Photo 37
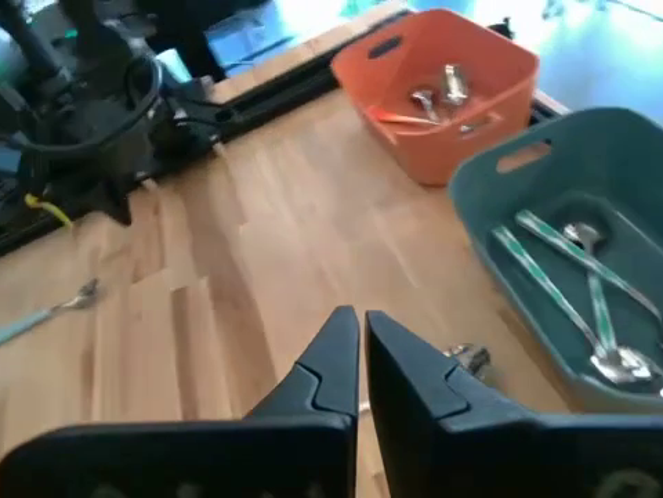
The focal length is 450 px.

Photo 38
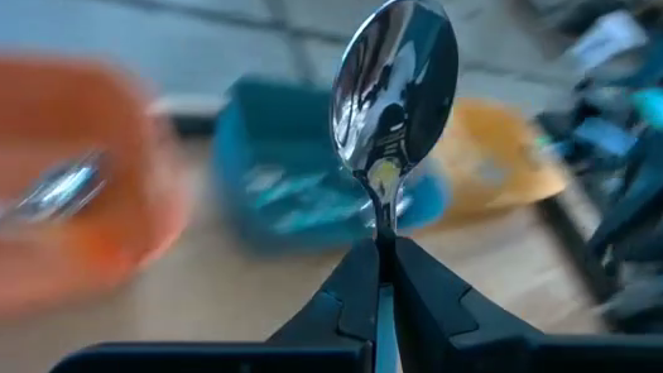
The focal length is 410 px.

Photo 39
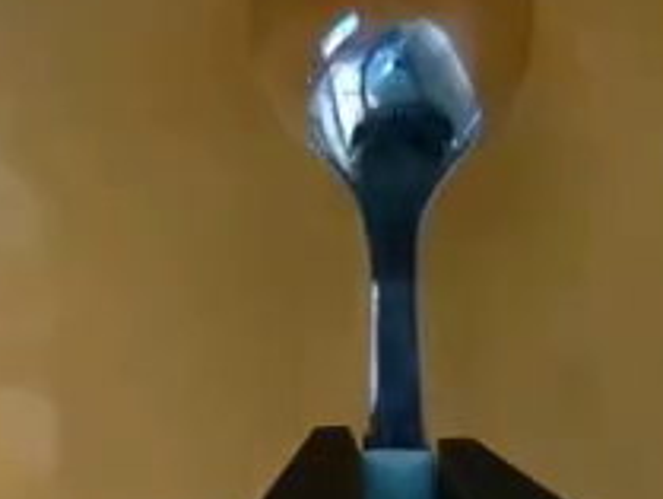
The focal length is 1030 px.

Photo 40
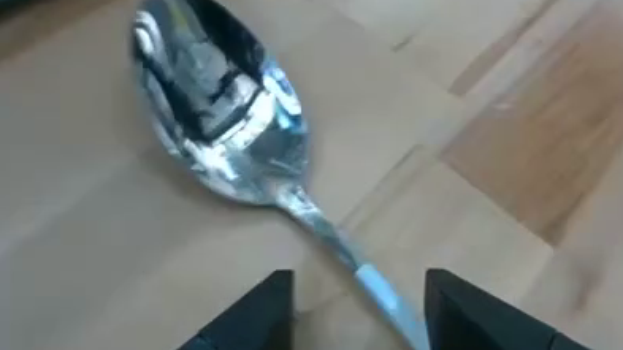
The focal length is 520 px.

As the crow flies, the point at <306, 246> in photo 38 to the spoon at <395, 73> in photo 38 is 10.4 inches.
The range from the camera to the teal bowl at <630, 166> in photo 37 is 13.1 inches.
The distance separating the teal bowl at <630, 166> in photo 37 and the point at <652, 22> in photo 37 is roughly 81.6 inches.
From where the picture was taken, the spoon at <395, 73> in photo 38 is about 4.2 inches away.
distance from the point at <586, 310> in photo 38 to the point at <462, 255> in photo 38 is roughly 9.0 inches
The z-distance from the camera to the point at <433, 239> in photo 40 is 4.8 inches.
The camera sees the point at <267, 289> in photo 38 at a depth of 13.0 inches.
